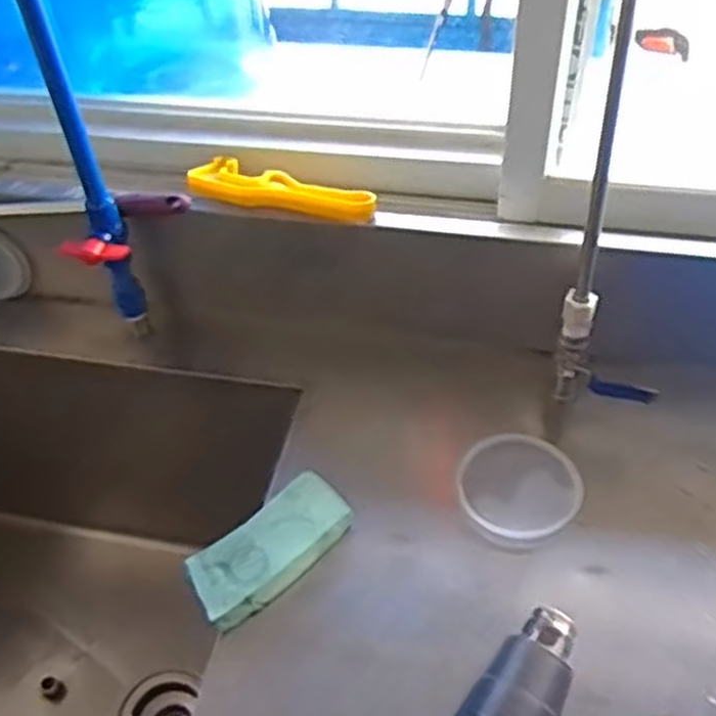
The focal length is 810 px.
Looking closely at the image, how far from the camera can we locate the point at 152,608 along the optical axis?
1.235 m

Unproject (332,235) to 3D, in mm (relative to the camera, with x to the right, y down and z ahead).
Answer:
(-24, -118, 783)

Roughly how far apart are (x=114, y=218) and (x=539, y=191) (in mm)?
403

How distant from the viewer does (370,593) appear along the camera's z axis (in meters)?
0.672

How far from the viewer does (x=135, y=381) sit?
1.280 m

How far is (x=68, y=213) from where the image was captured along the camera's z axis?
84.3 cm

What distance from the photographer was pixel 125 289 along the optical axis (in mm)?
837

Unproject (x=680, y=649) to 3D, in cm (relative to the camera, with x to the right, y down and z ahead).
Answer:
(25.1, 22.6, 63.6)

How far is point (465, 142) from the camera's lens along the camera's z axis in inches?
31.92

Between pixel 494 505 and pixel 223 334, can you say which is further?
pixel 223 334

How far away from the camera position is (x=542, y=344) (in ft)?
2.614

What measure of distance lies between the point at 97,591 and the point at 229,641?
2.110ft

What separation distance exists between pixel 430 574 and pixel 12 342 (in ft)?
1.809

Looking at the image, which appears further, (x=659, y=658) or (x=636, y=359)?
(x=636, y=359)

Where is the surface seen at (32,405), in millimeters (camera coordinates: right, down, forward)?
(-482, 70, 1202)

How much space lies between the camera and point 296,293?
2.666 feet

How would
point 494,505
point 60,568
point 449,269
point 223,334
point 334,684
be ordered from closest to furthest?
point 334,684 → point 494,505 → point 449,269 → point 223,334 → point 60,568

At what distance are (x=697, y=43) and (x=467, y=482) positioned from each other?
2.023 meters

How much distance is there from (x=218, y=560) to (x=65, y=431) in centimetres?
68.4

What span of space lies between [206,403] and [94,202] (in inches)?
25.90

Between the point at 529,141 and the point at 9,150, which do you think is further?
the point at 9,150

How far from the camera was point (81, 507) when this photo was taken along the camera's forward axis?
4.442ft

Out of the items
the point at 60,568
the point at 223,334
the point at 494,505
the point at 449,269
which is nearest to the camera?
the point at 494,505
